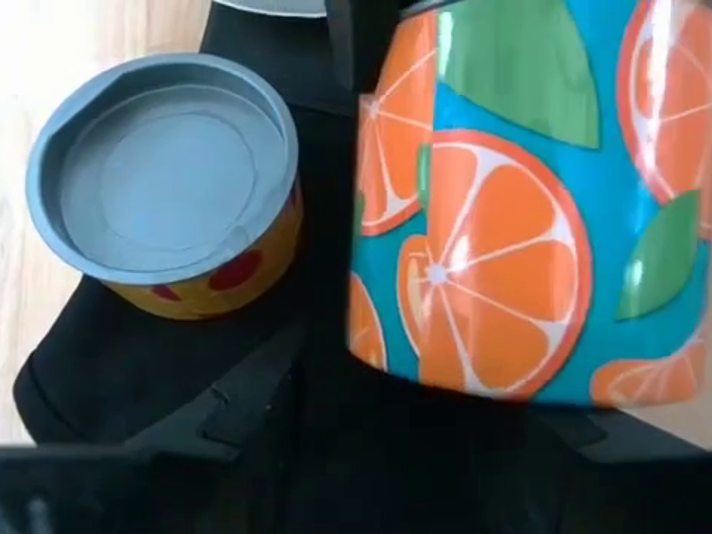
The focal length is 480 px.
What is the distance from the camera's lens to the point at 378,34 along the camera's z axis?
0.08m

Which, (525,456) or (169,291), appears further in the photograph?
(169,291)

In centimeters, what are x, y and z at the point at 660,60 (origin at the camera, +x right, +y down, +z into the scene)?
(4.1, -2.8, 6.6)

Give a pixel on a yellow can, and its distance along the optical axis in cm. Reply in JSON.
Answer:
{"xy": [174, 187], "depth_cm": 11.8}

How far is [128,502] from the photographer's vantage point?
34 mm

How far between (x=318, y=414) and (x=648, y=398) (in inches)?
2.96

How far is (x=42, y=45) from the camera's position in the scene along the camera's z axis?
0.19m

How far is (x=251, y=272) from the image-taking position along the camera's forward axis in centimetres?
11.8

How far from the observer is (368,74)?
0.08 meters

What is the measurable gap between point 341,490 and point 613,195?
8.5cm

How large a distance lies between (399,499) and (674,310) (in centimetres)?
7.1

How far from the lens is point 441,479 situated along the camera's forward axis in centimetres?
11.1

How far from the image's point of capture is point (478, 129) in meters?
0.07

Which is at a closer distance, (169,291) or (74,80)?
(169,291)

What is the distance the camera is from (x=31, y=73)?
0.617 ft

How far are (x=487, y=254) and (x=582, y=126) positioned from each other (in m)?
0.02

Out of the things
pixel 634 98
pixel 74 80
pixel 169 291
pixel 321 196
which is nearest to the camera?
pixel 634 98

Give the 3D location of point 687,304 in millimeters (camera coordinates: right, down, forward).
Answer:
(47, 5, 70)
